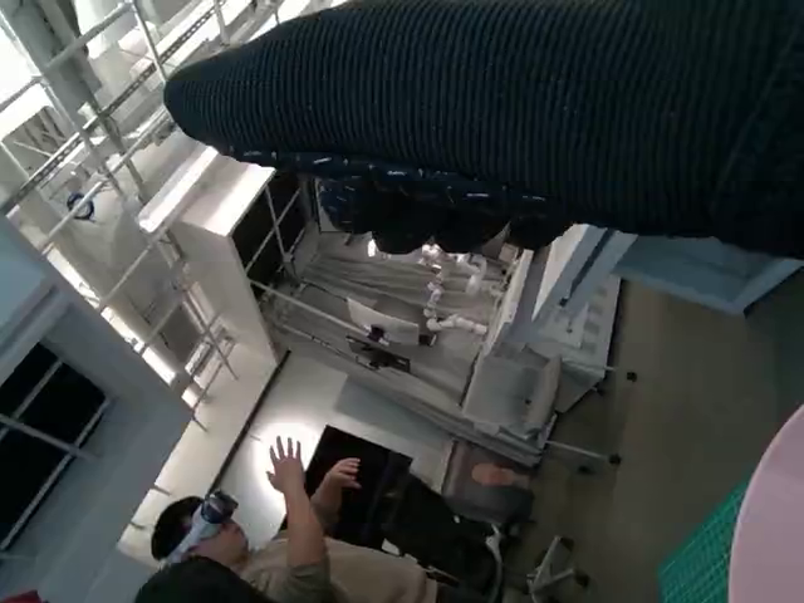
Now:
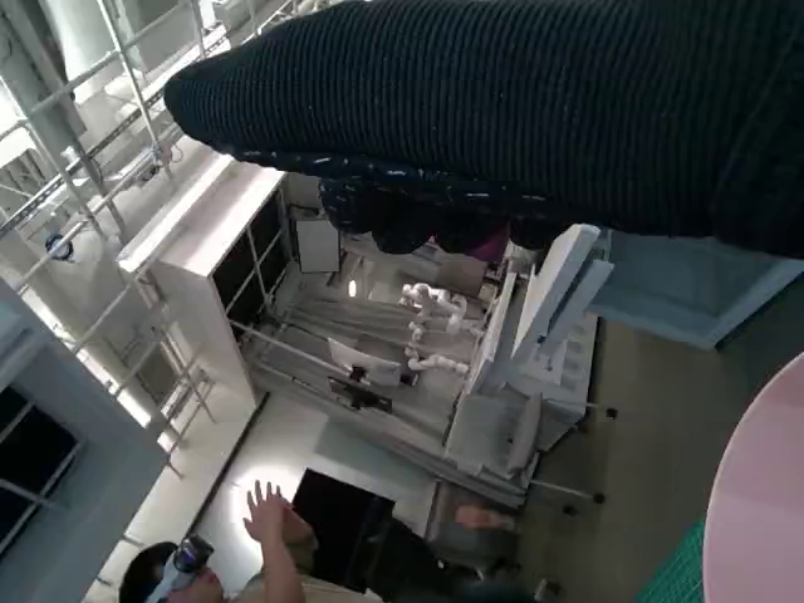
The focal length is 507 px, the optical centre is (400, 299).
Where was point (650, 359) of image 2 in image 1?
[673, 323]
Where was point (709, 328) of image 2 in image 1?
[737, 291]
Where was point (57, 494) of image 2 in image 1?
[89, 445]
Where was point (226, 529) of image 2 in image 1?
[250, 480]
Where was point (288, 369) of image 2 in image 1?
[307, 329]
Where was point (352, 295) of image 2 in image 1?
[371, 255]
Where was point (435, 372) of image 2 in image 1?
[454, 332]
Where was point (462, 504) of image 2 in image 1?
[479, 462]
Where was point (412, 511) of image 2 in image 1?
[429, 468]
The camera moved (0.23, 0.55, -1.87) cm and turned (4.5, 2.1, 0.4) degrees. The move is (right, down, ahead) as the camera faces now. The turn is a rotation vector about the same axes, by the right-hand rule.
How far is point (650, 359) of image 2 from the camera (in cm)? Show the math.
Match in image 1: (673, 323)
Lens distortion: small
With the camera's turn undone = (673, 323) rotated by (-4.5, -2.1, -0.4) degrees = (651, 360)
Parallax in x = 651 - 650 = 1 px, too small to triangulate
Depth ≈ 256.5 cm
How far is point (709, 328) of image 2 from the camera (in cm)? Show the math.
Match in image 1: (737, 291)
Lens distortion: small
With the camera's turn undone = (737, 291) rotated by (-4.5, -2.1, -0.4) degrees = (711, 328)
Parallax in x = 711 - 709 = 2 px, too small to triangulate
Depth ≈ 193.9 cm
